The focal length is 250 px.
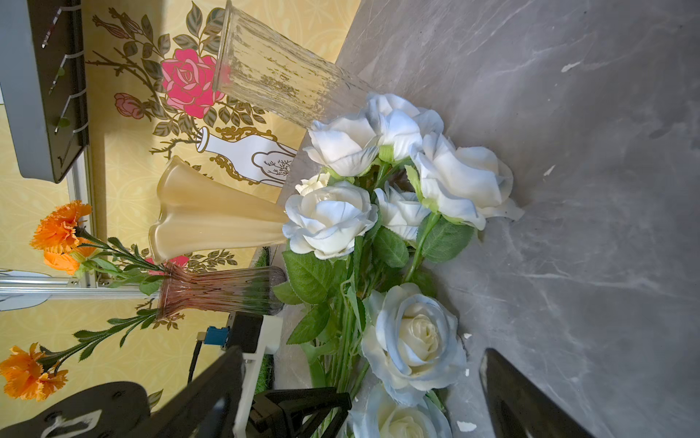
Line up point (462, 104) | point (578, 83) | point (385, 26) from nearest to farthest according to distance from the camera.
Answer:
1. point (578, 83)
2. point (462, 104)
3. point (385, 26)

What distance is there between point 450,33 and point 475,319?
0.27m

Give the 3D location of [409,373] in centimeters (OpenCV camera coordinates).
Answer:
(3.8, 10.4, 17.9)

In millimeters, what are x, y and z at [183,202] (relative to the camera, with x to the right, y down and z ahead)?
(-230, -21, 323)

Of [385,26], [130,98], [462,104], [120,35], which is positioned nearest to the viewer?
[462,104]

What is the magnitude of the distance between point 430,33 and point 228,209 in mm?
347

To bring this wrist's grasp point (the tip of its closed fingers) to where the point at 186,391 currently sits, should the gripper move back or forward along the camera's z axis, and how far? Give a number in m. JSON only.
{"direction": "back", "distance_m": 0.022}

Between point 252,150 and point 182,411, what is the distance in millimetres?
632

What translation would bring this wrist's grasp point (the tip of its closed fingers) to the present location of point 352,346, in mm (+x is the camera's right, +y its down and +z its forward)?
(-6, 72, 161)

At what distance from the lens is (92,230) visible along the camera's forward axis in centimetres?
63.3

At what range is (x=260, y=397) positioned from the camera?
237 mm

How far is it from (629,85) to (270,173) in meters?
0.67

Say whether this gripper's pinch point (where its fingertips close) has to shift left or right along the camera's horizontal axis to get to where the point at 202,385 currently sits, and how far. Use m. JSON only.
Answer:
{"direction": "left", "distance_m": 0.048}

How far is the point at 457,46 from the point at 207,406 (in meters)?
0.33

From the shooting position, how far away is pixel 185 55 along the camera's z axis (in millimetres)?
461

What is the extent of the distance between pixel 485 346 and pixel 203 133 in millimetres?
644

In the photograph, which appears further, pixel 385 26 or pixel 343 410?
pixel 385 26

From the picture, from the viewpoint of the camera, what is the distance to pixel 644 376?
12.4cm

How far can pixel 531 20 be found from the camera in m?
0.20

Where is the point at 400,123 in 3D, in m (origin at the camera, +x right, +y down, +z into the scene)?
(0.035, -0.075, 0.205)

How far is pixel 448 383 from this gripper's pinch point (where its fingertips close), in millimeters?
123

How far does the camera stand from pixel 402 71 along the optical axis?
1.063 feet

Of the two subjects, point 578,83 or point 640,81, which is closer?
point 640,81

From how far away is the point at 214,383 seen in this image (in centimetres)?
8.0

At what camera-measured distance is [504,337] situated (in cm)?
17.7

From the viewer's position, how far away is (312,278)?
0.756ft

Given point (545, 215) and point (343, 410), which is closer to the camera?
point (545, 215)
